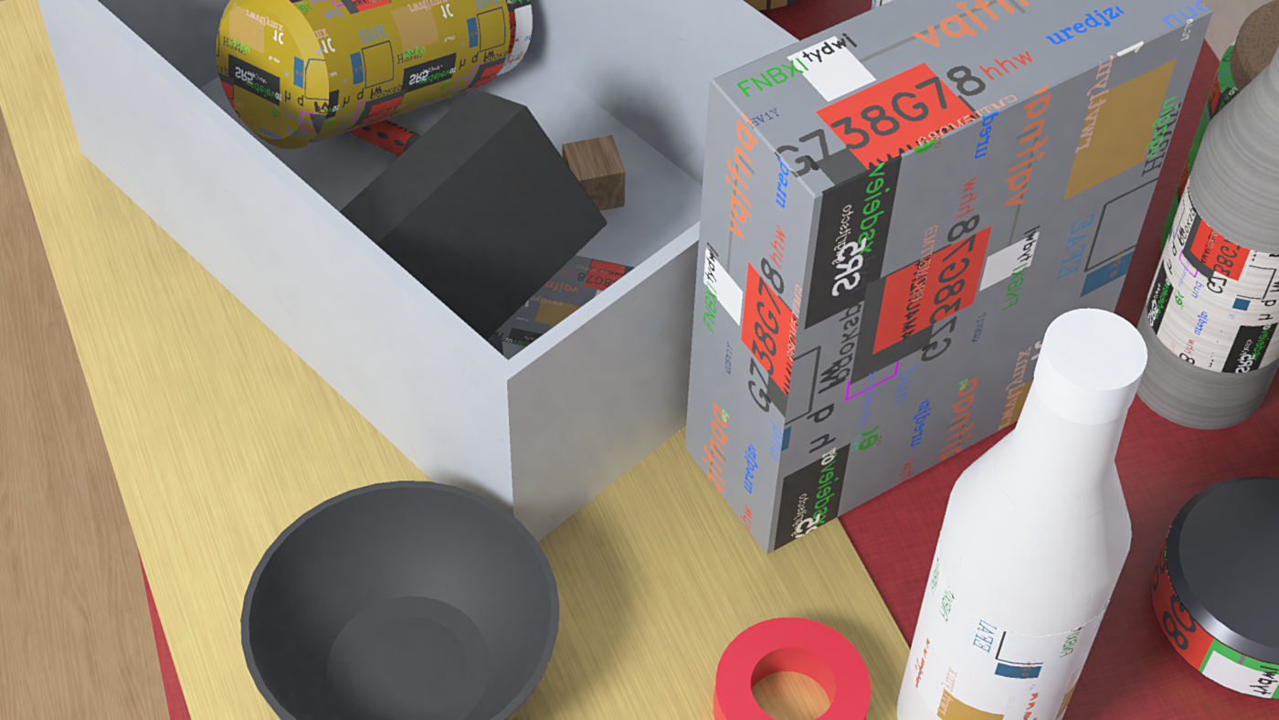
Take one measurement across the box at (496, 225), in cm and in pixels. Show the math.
Real size ≈ 7.6 cm
Opposite edges: (416, 141), (548, 279)
Apparent size = √((548 - 416)² + (279 - 141)²) = 191 px
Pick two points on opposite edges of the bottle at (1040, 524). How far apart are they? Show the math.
Real size ≈ 5.9 cm
Opposite edges: (949, 501), (1129, 548)
Apparent size = √((1129 - 949)² + (548 - 501)²) = 186 px
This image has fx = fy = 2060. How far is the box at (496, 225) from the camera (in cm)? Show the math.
Depth = focal length · real size / apparent size = 2060 · 7.6 / 191 = 82.0 cm
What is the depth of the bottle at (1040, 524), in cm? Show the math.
Depth = focal length · real size / apparent size = 2060 · 5.9 / 186 = 65.3 cm
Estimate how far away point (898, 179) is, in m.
0.674
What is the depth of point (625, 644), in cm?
80.0
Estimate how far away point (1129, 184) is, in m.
0.768
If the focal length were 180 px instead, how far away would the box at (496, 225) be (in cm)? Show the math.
Depth = focal length · real size / apparent size = 180 · 7.6 / 191 = 7.2 cm
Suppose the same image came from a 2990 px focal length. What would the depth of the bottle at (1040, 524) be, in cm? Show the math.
Depth = focal length · real size / apparent size = 2990 · 5.9 / 186 = 94.8 cm
